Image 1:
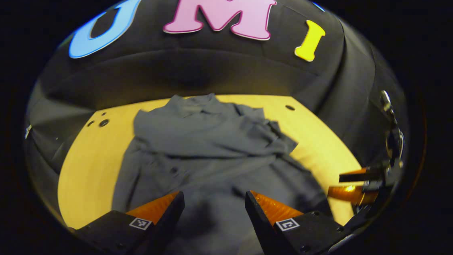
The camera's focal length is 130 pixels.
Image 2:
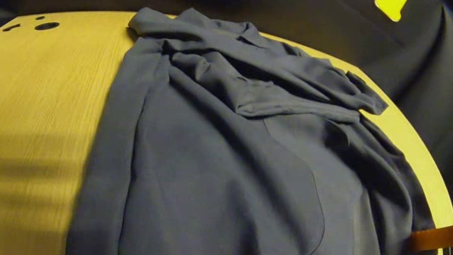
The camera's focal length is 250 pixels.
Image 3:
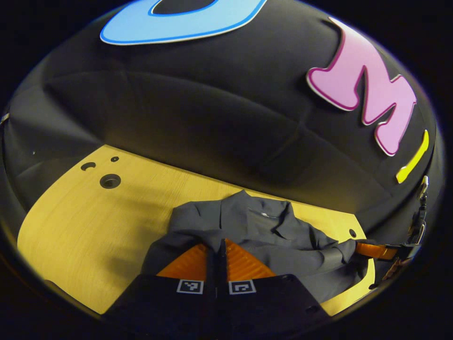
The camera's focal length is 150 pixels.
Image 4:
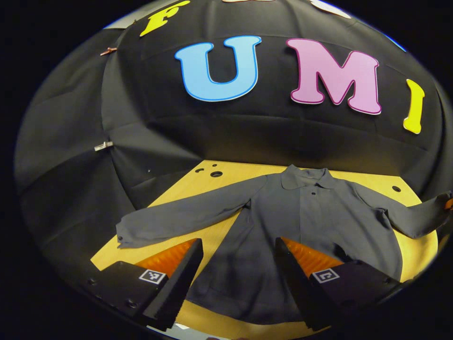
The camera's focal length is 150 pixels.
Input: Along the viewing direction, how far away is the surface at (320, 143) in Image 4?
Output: roughly 0.481 m
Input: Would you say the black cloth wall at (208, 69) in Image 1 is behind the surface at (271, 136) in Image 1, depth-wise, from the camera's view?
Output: yep
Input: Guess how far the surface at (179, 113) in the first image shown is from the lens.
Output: roughly 0.410 m
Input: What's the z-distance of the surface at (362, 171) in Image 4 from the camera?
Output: roughly 0.448 m
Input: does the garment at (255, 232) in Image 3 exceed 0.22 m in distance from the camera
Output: yep
